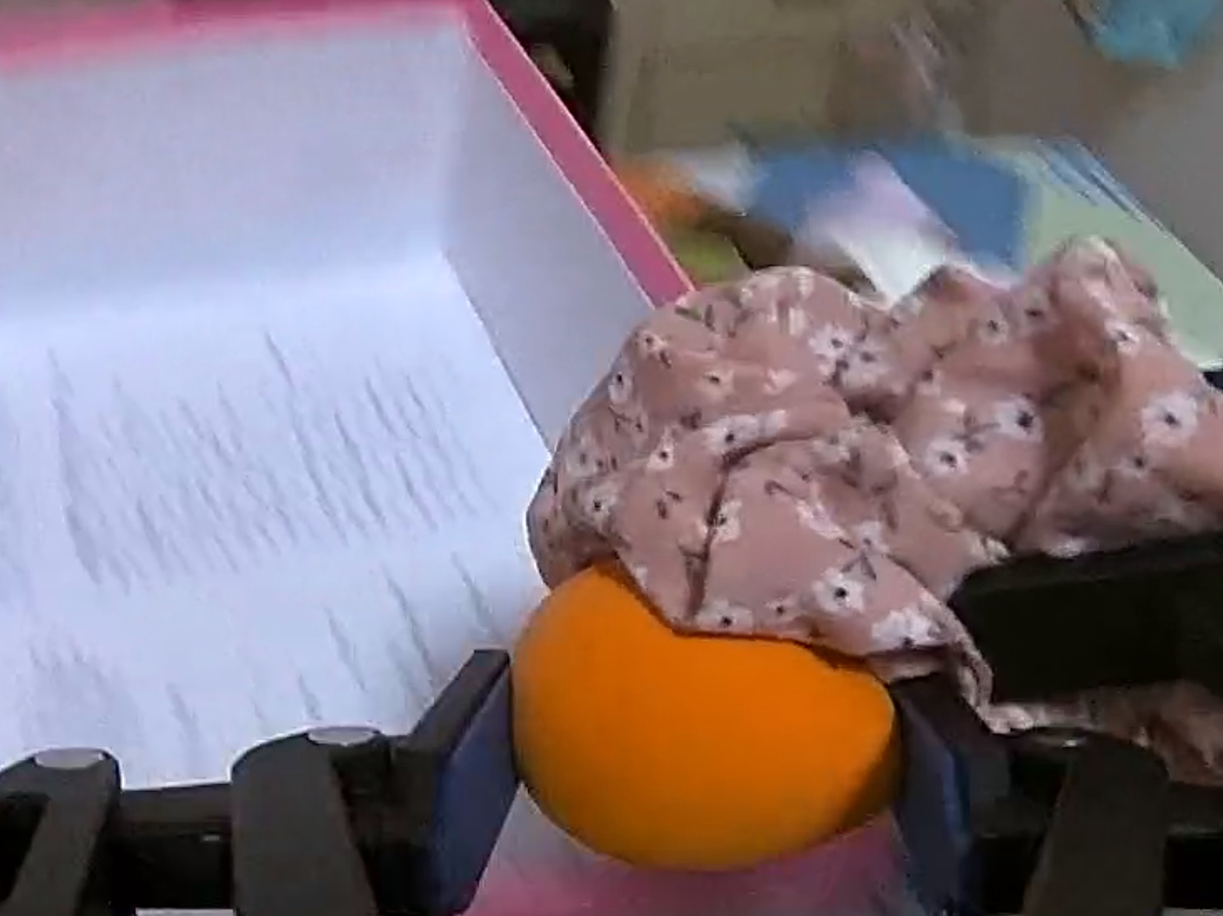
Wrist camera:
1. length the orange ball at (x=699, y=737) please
0.046 metres
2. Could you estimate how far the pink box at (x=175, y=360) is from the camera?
0.392 metres
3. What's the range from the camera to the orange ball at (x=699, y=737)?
0.133 metres
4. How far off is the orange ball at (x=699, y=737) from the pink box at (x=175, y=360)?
0.314 metres
